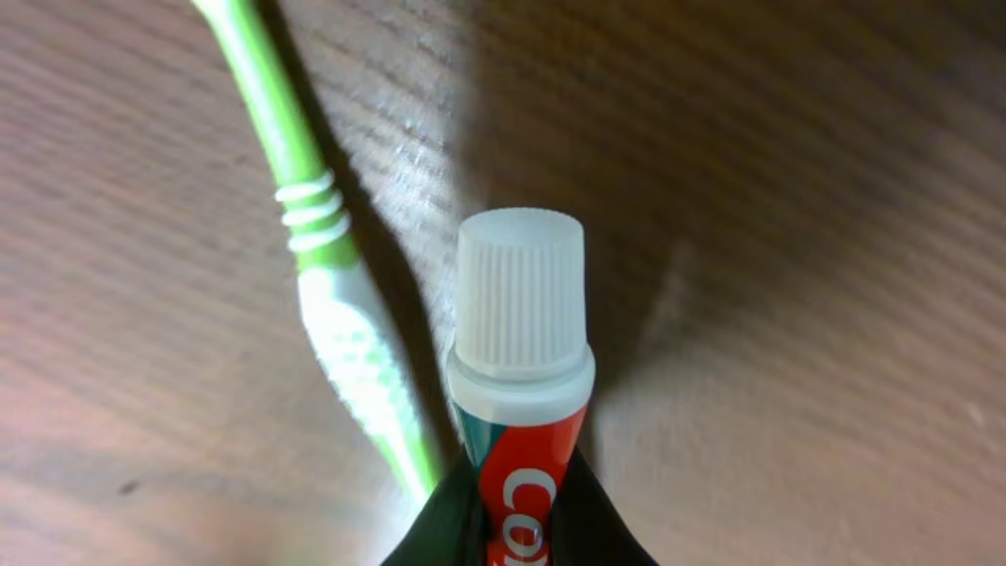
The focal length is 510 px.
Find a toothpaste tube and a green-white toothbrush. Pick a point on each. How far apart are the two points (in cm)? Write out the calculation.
Toothpaste tube: pixel (522, 359), depth ≈ 6.6 cm
Green-white toothbrush: pixel (343, 313), depth ≈ 8.4 cm
Gap across the image ≈ 2.9 cm
Depth gap = 8.4 - 6.6 = 1.8 cm
Straight-line distance = √(gap across the image² + depth gap²) = √(2.9² + 1.8²) = 3.4 cm
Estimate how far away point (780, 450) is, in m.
0.10
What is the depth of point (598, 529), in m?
0.06
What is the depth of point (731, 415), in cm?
9.7
